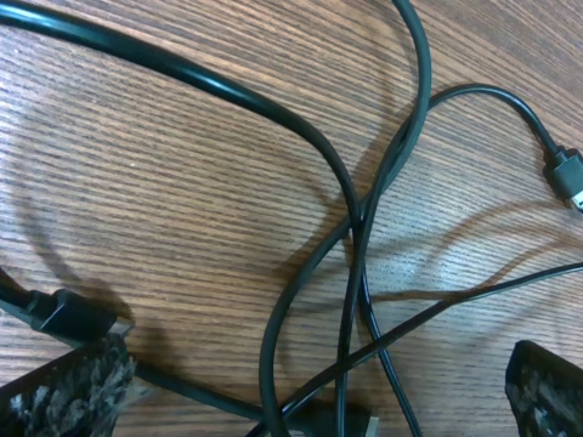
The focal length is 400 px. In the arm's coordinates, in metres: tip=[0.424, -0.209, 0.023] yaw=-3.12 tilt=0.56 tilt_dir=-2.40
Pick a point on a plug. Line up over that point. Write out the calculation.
Plug: pixel (569, 175)
Where the gripper would land: (275, 316)
Gap right in the picture: about 0.127 m
Gap up in the picture: about 0.046 m
Picture right, in the arm's axes = (cos(yaw), sin(yaw)) = (cos(-3.12), sin(-3.12)) = (-1.000, -0.022)
Picture up, in the arm's axes = (-sin(yaw), cos(yaw)) = (0.022, -1.000)
Move = gap right * picture right + gap up * picture up = 0.127 * (-1.000, -0.022) + 0.046 * (0.022, -1.000) = (-0.126, -0.049) m
Target = tip + move = (0.424, -0.209) + (-0.126, -0.049) = (0.298, -0.258) m
Distance to move = sqrt((-0.126)^2 + (-0.049)^2) = 0.135 m
Already lined up (within 0.02 m)? 0.135 >= 0.02, so no
